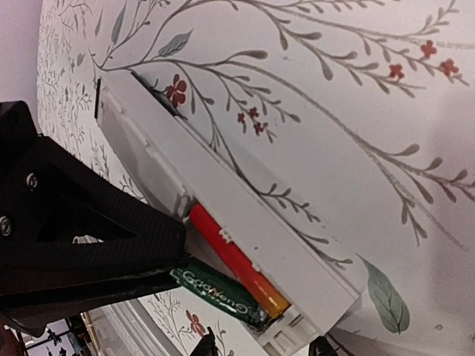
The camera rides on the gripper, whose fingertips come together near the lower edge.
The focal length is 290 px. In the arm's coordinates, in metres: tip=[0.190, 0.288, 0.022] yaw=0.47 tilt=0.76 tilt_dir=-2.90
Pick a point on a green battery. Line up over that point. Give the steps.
Green battery: pixel (206, 282)
Going straight down, the gripper lands at: (291, 321)
Error right in the image ≈ -0.013 m
Error up in the image ≈ 0.026 m
Image right, in the arm's axes = (cos(yaw), sin(yaw)) = (cos(0.47), sin(0.47)) = (0.892, 0.453)
Image up, in the arm's axes = (-sin(yaw), cos(yaw)) = (-0.453, 0.892)
Move = error right * image right + error up * image up = -0.013 * (0.892, 0.453) + 0.026 * (-0.453, 0.892) = (-0.023, 0.017) m
New position = tip + move = (0.190, 0.288) + (-0.023, 0.017) = (0.167, 0.305) m
Length of the move = sqrt((-0.023)^2 + 0.017^2) = 0.029 m
Lined up before the move (within 0.02 m)? 0.029 >= 0.02, so no
